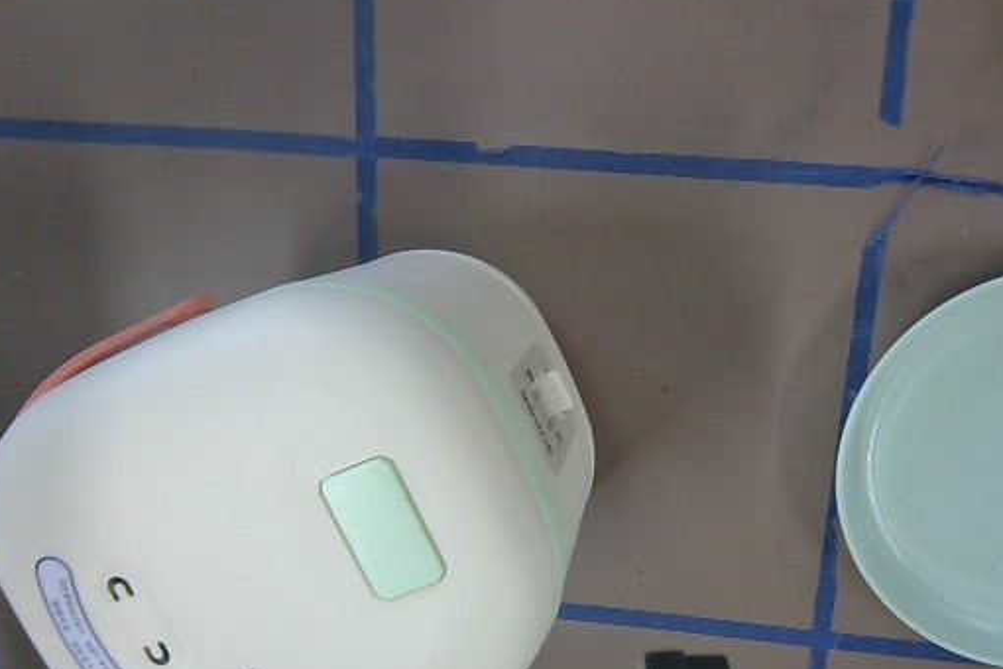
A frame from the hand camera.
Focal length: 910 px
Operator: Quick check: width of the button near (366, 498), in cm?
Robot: 2.5 cm
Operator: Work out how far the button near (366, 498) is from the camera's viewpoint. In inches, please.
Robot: 11.1 in
